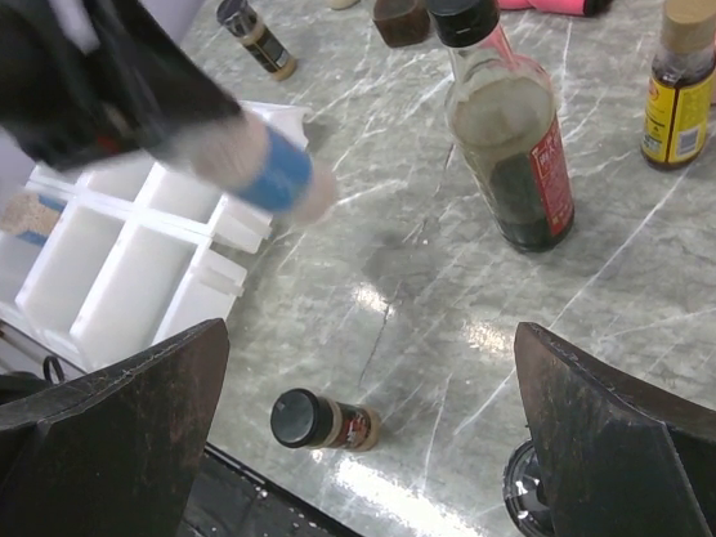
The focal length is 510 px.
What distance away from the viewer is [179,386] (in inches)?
4.67

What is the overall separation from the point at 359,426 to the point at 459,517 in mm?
101

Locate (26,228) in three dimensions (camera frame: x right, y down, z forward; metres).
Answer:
(-0.392, -0.047, 0.618)

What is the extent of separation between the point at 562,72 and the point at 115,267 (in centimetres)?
49.0

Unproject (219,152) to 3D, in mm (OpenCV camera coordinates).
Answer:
(-77, -65, 288)

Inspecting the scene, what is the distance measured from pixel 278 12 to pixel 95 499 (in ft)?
2.413

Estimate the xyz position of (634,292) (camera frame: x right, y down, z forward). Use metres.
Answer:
(0.213, 0.019, 0.376)

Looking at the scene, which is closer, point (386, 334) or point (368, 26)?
point (386, 334)

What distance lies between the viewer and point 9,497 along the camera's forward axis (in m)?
0.068

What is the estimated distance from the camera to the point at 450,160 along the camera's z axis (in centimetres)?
49.4

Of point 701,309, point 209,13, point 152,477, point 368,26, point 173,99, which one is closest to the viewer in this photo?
point 152,477

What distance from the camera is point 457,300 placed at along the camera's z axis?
0.440 m

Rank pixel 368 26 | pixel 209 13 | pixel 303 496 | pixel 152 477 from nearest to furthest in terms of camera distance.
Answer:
pixel 152 477 < pixel 303 496 < pixel 368 26 < pixel 209 13

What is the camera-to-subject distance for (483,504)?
0.373m

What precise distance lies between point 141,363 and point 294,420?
0.257 metres

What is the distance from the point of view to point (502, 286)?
42.5 cm

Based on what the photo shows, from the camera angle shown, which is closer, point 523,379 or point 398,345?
point 523,379

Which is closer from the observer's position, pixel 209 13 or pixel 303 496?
pixel 303 496

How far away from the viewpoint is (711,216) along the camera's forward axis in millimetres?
369

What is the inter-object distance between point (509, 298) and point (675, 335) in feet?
0.411

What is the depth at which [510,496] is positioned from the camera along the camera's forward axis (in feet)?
0.882

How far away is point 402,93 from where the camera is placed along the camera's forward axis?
1.812ft

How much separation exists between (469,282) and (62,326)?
501mm
